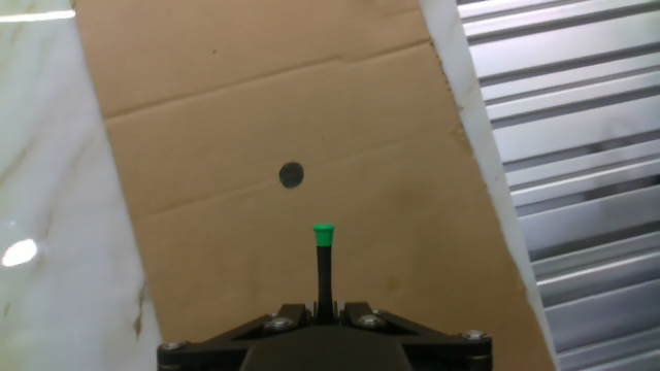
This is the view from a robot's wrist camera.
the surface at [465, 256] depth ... 39 cm
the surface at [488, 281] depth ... 39 cm
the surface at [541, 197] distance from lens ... 41 cm
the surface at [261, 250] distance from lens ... 38 cm
